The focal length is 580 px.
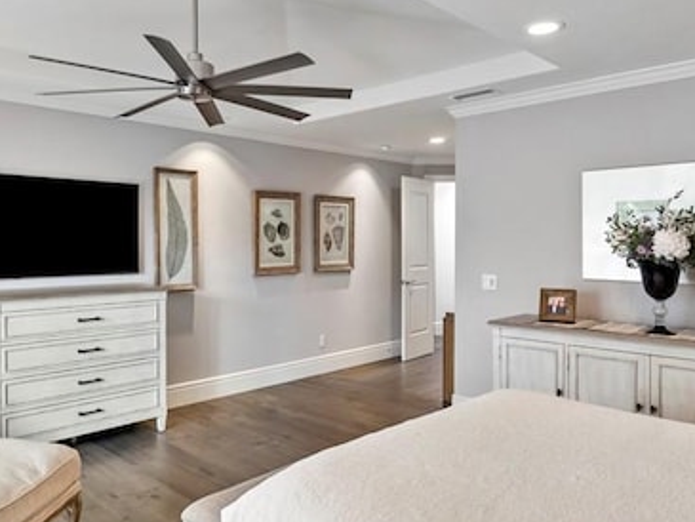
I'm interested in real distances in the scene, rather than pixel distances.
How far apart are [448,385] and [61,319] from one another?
3.16 meters

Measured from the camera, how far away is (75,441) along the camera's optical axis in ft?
13.5

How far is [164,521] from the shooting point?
3.01 m

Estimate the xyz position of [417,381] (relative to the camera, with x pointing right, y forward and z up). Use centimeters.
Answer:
(67, 591, -118)

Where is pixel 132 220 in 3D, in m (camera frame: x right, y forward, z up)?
(-1.76, 4.55, 0.34)

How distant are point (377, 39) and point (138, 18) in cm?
153

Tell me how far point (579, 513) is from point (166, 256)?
12.9 feet

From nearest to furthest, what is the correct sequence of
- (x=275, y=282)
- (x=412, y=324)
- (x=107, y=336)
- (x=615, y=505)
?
(x=615, y=505)
(x=107, y=336)
(x=275, y=282)
(x=412, y=324)

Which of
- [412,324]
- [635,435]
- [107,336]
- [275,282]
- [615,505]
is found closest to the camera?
[615,505]

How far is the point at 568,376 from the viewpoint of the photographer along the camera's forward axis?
365cm

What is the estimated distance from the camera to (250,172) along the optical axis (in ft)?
17.8

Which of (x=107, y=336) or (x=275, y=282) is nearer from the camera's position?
(x=107, y=336)

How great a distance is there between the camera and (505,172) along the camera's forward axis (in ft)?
14.4

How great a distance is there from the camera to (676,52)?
3303 millimetres

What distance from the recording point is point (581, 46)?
3.16m

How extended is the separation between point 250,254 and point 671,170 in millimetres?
3463

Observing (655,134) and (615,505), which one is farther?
(655,134)

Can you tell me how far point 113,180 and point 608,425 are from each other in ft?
12.4

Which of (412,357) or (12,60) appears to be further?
(412,357)

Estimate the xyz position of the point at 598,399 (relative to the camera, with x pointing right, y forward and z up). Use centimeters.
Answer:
(144, 355, -79)

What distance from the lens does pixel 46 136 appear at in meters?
4.04

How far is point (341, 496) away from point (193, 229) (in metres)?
3.72

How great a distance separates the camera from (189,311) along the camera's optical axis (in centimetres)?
503
